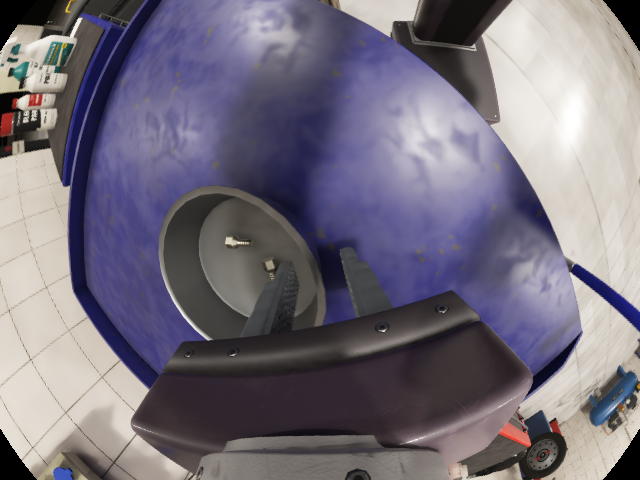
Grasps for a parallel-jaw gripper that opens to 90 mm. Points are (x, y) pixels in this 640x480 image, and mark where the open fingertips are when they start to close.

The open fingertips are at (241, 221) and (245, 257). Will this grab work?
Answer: Yes

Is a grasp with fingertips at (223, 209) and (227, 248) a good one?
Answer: No

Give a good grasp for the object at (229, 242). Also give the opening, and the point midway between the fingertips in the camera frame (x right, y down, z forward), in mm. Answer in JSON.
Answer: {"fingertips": [[243, 225], [244, 255]], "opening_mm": 35, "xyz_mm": [-82, 1, 232]}

